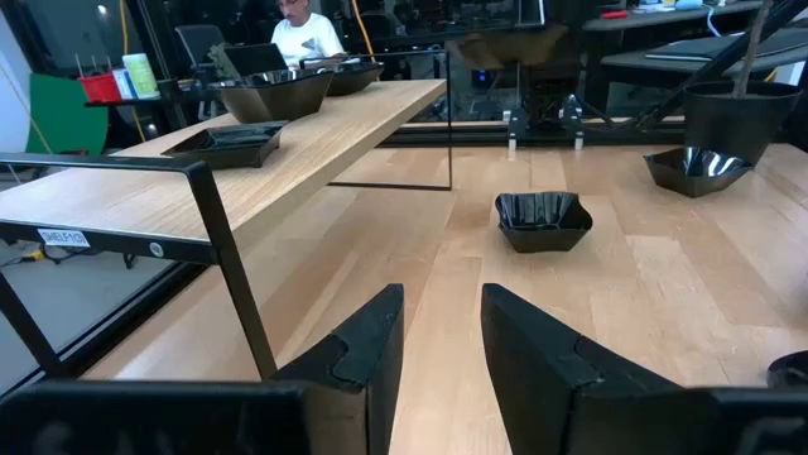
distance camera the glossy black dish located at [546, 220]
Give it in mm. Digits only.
418
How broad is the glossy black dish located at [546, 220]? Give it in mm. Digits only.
88
